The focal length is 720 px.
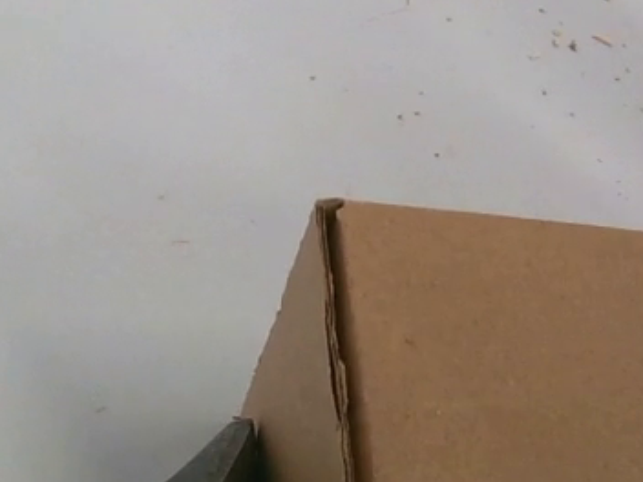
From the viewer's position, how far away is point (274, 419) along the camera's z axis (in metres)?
0.122

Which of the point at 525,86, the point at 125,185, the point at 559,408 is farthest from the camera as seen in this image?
the point at 525,86

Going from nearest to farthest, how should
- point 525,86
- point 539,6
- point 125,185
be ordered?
point 125,185
point 525,86
point 539,6

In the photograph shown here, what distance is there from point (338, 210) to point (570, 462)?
48mm

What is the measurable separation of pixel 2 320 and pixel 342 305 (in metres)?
0.117

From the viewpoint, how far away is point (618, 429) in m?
0.094

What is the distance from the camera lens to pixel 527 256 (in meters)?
0.109

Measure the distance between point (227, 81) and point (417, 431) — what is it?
0.596 feet

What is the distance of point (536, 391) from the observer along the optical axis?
95 mm

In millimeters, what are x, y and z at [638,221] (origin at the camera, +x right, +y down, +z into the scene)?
(115, -7, 255)

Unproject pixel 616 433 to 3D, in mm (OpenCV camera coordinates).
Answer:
(40, 26, 94)

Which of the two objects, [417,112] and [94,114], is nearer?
[94,114]

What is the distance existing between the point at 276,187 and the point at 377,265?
0.417ft

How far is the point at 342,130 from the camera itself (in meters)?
0.246

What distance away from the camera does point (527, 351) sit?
98mm

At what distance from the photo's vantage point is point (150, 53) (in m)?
0.246

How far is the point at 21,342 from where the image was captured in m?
0.177

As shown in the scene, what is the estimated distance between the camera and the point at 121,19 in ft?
0.826

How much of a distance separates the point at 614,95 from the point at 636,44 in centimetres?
4.1

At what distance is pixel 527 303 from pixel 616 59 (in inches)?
9.61

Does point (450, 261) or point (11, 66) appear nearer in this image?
point (450, 261)

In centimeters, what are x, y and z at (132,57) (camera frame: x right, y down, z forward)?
(-6.2, -5.9, 24.3)
